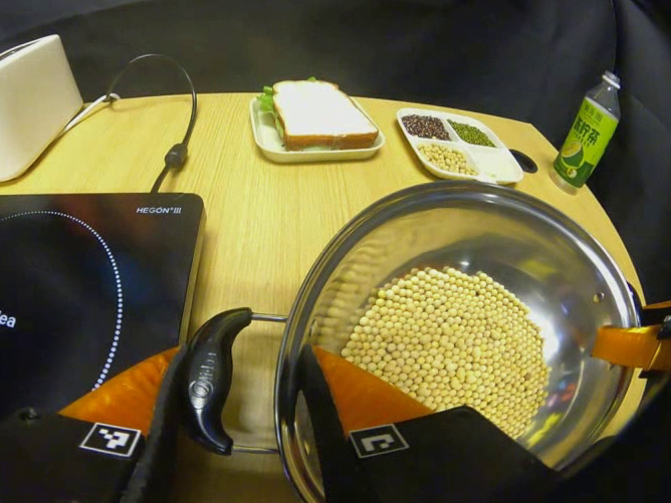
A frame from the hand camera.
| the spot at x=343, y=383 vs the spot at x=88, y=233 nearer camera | the spot at x=343, y=383 |
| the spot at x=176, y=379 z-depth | 10.4 centimeters |
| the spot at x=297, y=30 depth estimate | 40.5 centimeters |
